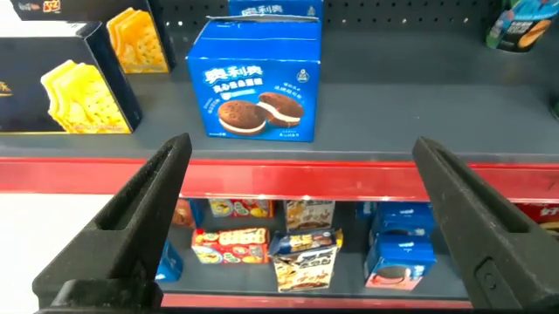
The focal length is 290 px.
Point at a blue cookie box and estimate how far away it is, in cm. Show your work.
Position in the image: (255, 55)
Endpoints: (191, 77), (318, 81)
Size in pixels = √((318 - 191)² + (81 - 77)²) = 127 px
Real size ≈ 10.8 cm
Distance = focal length · real size / size in pixels = 290 · 10.8 / 127 = 24.7 cm
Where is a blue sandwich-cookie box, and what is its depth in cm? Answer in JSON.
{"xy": [400, 262], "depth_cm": 49.3}
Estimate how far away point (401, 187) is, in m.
0.280
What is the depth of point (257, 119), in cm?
27.1
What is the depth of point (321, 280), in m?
0.547
